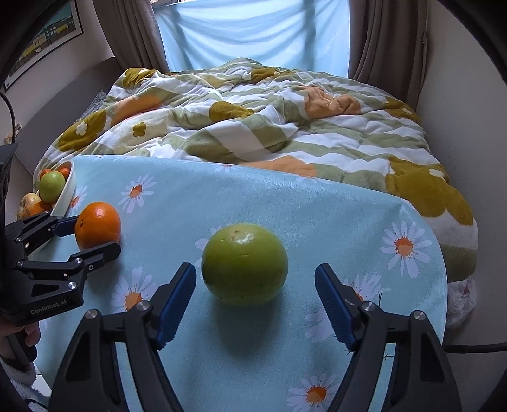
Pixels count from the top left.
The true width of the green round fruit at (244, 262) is 5.1 cm.
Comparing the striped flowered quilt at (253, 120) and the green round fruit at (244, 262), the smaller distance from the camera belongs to the green round fruit.
